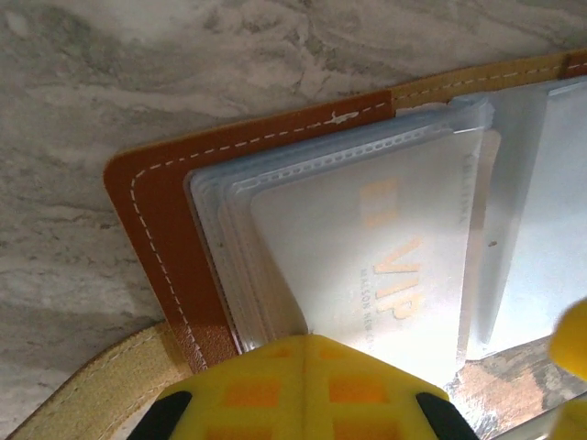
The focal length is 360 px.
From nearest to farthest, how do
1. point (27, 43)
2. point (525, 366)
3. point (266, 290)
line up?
point (27, 43), point (266, 290), point (525, 366)

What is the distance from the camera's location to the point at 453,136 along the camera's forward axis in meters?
0.076

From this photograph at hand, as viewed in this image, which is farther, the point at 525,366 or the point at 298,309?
the point at 525,366

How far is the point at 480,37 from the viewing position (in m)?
0.079

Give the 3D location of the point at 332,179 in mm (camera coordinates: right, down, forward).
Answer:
(7, -8, 71)

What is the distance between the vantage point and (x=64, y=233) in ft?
0.221

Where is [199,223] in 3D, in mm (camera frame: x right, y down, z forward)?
(-20, 1, 72)

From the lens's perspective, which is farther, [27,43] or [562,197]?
[562,197]

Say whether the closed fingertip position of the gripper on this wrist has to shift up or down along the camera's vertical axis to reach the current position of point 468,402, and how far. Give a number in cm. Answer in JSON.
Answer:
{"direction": "down", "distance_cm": 5.5}

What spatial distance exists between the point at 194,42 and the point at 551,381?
24.9cm

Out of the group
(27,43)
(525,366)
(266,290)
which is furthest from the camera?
(525,366)

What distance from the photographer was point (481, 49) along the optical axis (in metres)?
0.081

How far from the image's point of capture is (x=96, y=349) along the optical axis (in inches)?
3.25

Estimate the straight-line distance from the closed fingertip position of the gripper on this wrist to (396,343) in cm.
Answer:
2.9

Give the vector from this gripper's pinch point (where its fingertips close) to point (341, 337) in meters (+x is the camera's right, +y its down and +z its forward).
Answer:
(0.010, -0.004, 0.002)

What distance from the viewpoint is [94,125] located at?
60 millimetres

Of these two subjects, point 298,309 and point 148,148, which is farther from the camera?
point 298,309

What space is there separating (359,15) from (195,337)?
78mm

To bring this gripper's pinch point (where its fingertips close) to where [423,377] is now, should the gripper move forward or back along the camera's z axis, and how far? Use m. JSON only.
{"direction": "forward", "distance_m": 0.024}

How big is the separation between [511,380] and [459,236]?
0.138m

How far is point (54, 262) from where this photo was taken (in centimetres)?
6.9

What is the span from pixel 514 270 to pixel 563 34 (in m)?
0.063

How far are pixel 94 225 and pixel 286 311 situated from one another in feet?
0.148

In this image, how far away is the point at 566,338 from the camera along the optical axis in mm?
70

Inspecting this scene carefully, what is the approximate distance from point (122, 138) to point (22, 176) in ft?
0.057

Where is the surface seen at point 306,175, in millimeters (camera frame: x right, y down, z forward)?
(2, -9, 69)

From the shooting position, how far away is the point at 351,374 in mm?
71
